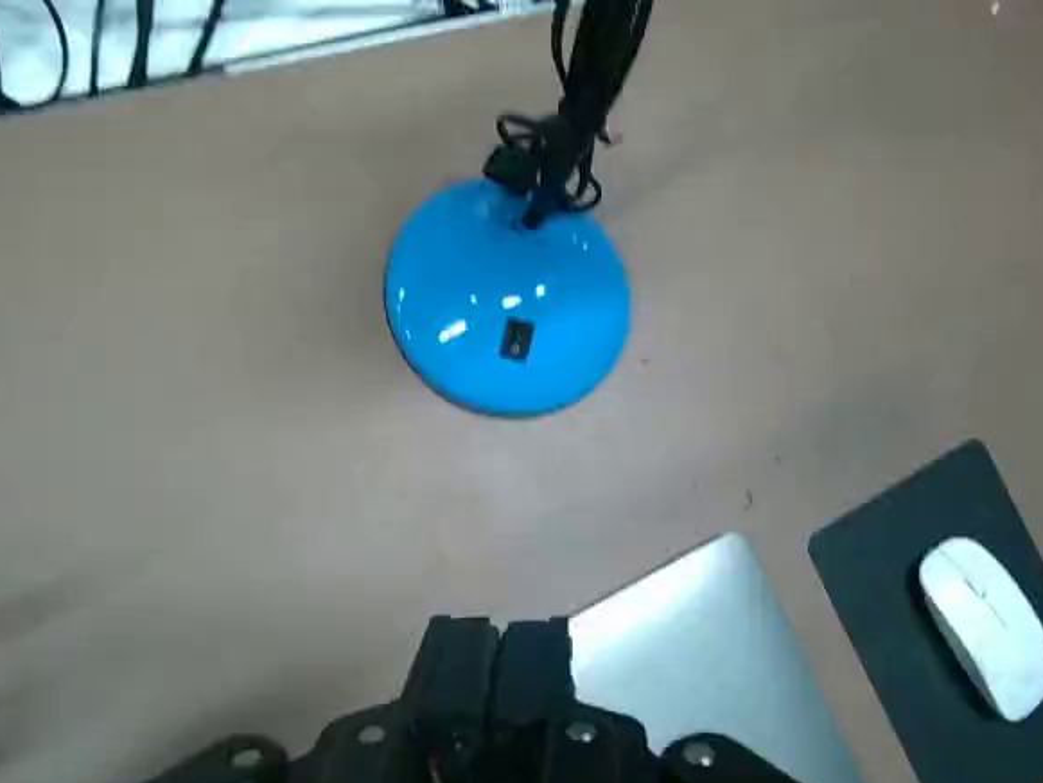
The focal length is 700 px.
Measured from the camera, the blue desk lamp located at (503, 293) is 38.6 centimeters away.
